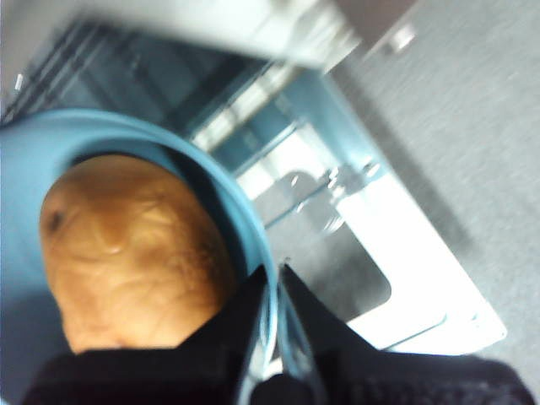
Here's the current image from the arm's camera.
What's the distance to point (x=472, y=350) from the camera position? In inches, please. A rough figure will do. Approx. 10 in.
Let me know how far beyond the potato @ (x=136, y=248) the bowl @ (x=224, y=203) sits along the viewing direction. In inches, please. A rough figure will do. Approx. 1 in.
So how far away from us is point (x=99, y=133) in this picture? In inches, please. A rough figure will do. Approx. 5 in.
Please give distance of the potato @ (x=136, y=248) from point (x=472, y=350). In inches, please. A rough figure will do. Approx. 9 in.
distance camera point (x=199, y=218)
In inches, please. A rough figure will do. Approx. 5 in.
Which is the more distant of point (x=150, y=258) and point (x=383, y=230)? Point (x=383, y=230).
Not the pixel distance, the real one: how far is point (x=257, y=314) from point (x=99, y=133)? In inches, please. A rough figure will do. Approx. 3 in.
